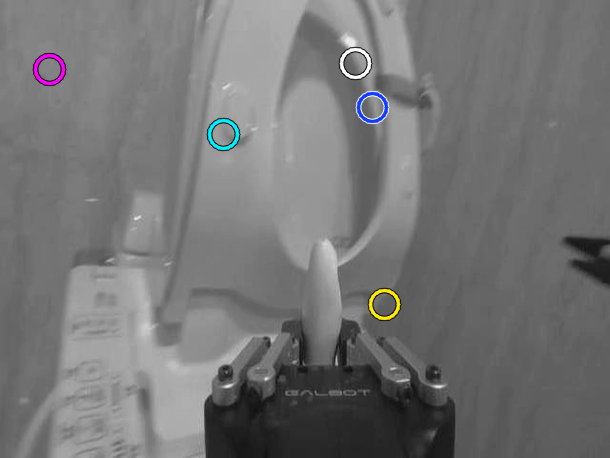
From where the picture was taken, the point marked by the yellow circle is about 906 millimeters away.
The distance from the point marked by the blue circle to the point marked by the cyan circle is 259 millimeters.
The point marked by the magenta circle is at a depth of 528 millimeters.
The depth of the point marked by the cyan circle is 317 millimeters.
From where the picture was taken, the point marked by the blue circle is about 481 millimeters away.
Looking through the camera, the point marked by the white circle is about 472 millimeters away.
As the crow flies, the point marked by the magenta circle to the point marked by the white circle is 523 millimeters.
